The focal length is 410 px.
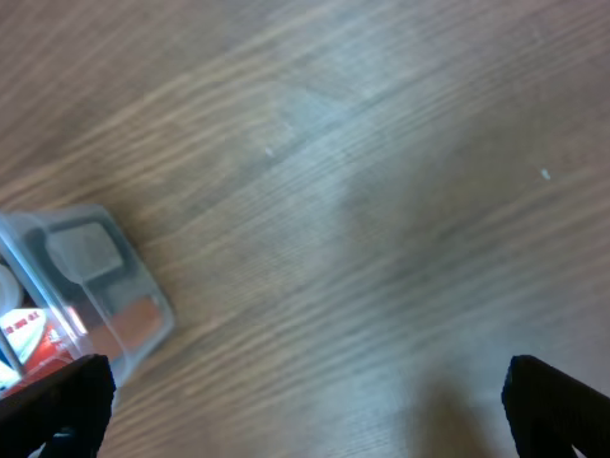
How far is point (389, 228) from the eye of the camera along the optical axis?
269mm

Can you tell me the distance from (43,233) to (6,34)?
16.8 cm

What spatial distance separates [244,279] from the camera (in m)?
0.30

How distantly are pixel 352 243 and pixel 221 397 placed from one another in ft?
0.53

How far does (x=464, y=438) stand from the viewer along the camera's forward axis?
290 millimetres

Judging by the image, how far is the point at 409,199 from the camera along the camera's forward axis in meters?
0.26

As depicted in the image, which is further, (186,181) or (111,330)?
(186,181)

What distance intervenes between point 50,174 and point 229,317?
0.17 metres

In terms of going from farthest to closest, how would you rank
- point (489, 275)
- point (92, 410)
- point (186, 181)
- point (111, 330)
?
point (186, 181)
point (489, 275)
point (111, 330)
point (92, 410)

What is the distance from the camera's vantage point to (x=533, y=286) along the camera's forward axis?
0.853 feet

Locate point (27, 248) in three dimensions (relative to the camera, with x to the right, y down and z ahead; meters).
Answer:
(-0.145, 0.010, 0.213)

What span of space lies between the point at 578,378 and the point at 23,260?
13.29 inches

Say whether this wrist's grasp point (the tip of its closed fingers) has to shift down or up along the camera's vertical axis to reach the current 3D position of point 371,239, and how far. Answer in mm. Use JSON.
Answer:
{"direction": "up", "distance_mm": 27}

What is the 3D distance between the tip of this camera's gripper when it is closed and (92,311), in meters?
0.19

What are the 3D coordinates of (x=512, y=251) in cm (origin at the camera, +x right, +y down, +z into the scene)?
(13.0, 1.4, 25.8)

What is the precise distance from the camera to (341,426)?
307 mm

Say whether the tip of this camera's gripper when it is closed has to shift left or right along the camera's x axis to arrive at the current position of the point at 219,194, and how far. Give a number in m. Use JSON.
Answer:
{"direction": "left", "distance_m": 0.059}

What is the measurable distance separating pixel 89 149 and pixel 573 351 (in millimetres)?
359

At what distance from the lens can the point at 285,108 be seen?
0.872 ft

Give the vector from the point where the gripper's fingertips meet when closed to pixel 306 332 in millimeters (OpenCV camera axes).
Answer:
(2, 40, 201)

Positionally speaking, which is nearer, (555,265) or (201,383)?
(555,265)

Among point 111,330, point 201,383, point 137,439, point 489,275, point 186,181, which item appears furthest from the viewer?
point 137,439

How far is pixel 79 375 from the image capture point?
0.272 feet

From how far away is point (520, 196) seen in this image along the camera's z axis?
250 millimetres

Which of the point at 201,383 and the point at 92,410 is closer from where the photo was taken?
the point at 92,410

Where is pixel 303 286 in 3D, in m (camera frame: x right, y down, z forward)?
(-0.001, 0.040, 0.289)

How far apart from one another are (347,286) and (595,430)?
218mm
